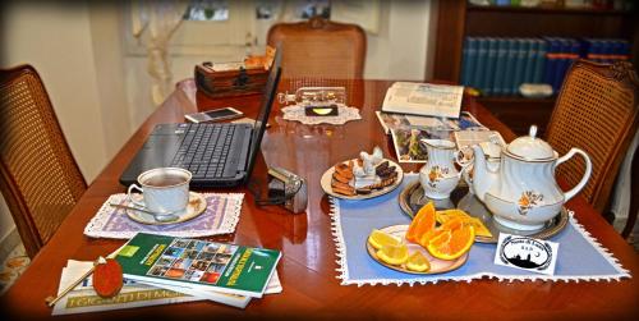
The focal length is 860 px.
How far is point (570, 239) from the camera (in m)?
1.219
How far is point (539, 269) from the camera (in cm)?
112.9
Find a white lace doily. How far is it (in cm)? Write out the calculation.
Location: (192, 228)
Edge pixels: (84, 228), (239, 214)
Size in pixels = sqrt((239 - 84)^2 + (228 - 214)^2) = 156 px
Actual size ≈ 22.5 cm
Depth = focal length * actual size / size in pixels = 860 * 22.5 / 156 = 124.0 cm
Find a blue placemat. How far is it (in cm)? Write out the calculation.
Location: (479, 256)
Edge pixels: (334, 233), (628, 271)
Size in pixels = sqrt((628 - 334)^2 + (271 - 233)^2) = 296 px
Actual size ≈ 40.5 cm
Depth = focal length * actual size / size in pixels = 860 * 40.5 / 296 = 117.7 cm
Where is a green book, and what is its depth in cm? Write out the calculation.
Location: (198, 264)
Edge pixels: (116, 256), (274, 271)
Size in pixels = sqrt((274 - 116)^2 + (271 - 256)^2) = 159 px
Actual size ≈ 20.3 cm
Depth = focal length * actual size / size in pixels = 860 * 20.3 / 159 = 109.8 cm
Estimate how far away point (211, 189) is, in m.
1.383
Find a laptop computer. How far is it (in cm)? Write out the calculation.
Location: (207, 146)
Edge pixels: (120, 182), (267, 120)
Size in pixels = sqrt((267 - 120)^2 + (182 - 120)^2) = 160 px
Actual size ≈ 27.8 cm
Depth = focal length * actual size / size in pixels = 860 * 27.8 / 160 = 149.4 cm
